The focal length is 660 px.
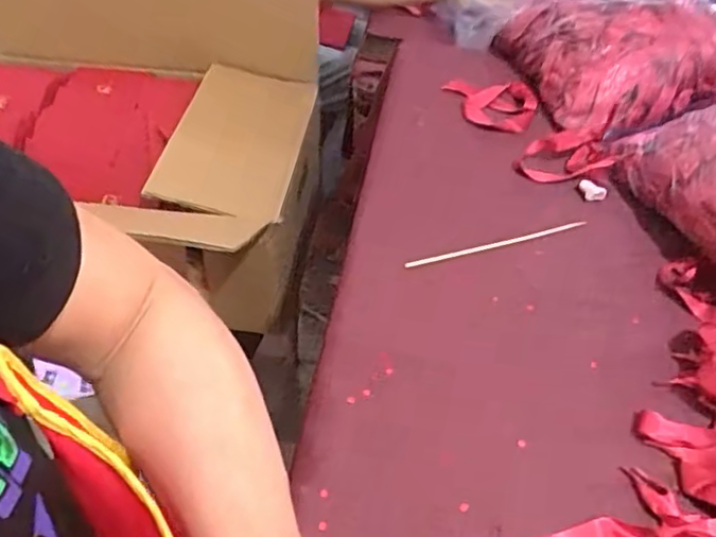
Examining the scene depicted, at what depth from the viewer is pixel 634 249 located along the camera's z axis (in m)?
0.643

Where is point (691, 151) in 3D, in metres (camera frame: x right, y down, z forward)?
(0.323, -0.114, 0.629)

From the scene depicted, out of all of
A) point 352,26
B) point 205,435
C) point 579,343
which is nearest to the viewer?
point 205,435

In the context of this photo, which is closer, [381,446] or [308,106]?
[381,446]

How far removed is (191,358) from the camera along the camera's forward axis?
29.9 cm

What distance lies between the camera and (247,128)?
124.4cm

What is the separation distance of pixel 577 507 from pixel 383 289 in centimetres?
24.5

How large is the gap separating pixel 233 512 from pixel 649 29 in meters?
0.735

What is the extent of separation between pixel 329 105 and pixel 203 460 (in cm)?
135.7

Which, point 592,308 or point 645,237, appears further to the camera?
point 645,237

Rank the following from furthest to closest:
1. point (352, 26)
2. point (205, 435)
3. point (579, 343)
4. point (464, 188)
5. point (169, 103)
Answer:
point (352, 26), point (169, 103), point (464, 188), point (579, 343), point (205, 435)

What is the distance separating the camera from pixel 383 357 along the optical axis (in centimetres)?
53.6

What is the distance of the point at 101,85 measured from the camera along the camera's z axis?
1.161 meters

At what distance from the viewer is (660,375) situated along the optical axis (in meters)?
0.539

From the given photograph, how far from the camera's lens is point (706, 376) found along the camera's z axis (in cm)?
50.6

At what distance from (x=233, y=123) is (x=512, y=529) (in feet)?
3.246

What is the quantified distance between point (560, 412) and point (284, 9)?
1068 millimetres

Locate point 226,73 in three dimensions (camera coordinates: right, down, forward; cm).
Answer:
(-23.2, -34.4, 117.0)

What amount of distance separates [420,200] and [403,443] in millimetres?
288

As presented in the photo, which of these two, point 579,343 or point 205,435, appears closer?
point 205,435

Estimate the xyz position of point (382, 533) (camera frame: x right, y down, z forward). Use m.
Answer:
(0.017, 0.178, 0.443)

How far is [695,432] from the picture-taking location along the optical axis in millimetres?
492

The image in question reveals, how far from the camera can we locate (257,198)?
1.337 m
